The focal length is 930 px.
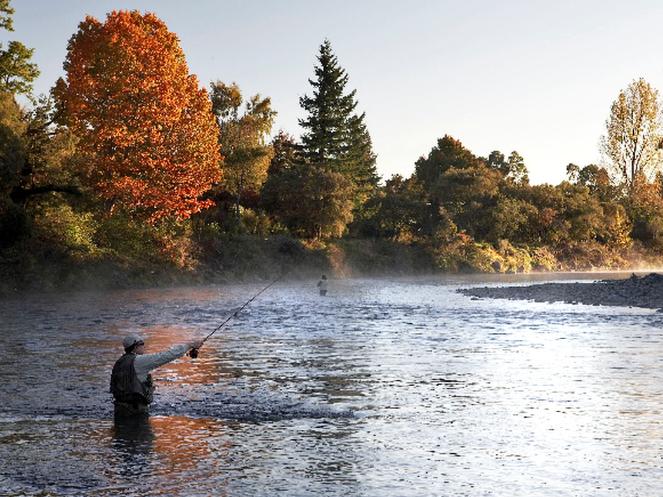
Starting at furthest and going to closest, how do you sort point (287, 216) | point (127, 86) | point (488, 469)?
point (287, 216), point (127, 86), point (488, 469)

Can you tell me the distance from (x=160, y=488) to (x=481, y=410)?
21.6 ft

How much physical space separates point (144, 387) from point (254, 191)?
66234 mm

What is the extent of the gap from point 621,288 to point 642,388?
34643 mm

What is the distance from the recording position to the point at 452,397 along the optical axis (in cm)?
1615

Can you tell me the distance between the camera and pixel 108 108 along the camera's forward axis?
5805cm

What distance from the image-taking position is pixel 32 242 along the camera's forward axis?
5255 centimetres

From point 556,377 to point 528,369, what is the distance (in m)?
1.30

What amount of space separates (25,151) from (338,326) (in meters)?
26.4

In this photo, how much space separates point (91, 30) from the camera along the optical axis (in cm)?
6588

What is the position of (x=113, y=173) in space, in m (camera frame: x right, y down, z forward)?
(-13.61, -4.70, 58.19)

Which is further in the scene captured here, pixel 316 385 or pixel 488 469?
pixel 316 385

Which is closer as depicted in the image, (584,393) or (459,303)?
(584,393)

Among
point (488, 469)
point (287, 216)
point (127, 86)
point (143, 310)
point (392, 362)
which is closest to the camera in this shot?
point (488, 469)

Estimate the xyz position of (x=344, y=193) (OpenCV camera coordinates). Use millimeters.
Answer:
(1060, -4647, 78013)

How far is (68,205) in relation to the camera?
183 feet

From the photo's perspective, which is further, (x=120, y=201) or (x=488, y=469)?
(x=120, y=201)

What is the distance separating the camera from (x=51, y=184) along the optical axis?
52.8 m

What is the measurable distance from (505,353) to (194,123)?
41401 mm

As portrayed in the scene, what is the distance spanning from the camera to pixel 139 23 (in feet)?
202

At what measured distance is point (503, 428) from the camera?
43.4ft

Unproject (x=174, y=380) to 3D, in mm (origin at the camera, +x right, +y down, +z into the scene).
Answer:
(-3127, 2627, 18513)

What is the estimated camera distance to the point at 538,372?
19521 mm
